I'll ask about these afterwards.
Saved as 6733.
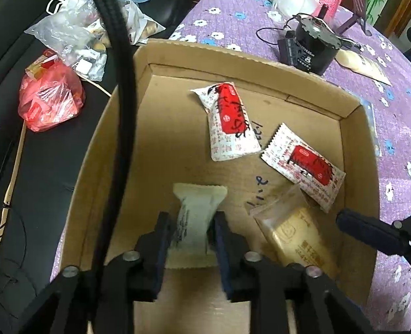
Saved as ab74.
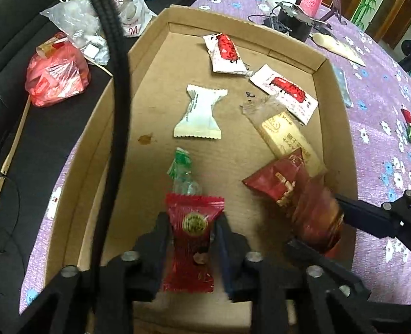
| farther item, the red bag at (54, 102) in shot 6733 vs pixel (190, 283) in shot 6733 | the red bag at (54, 102) in shot 6733 |
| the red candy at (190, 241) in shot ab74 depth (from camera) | 10.7 cm |
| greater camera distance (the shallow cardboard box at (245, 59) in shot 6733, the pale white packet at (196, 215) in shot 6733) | the shallow cardboard box |
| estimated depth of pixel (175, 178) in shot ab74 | 13.5 cm |
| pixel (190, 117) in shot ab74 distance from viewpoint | 14.4 cm |
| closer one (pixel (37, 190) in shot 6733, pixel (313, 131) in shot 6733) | pixel (313, 131) in shot 6733 |
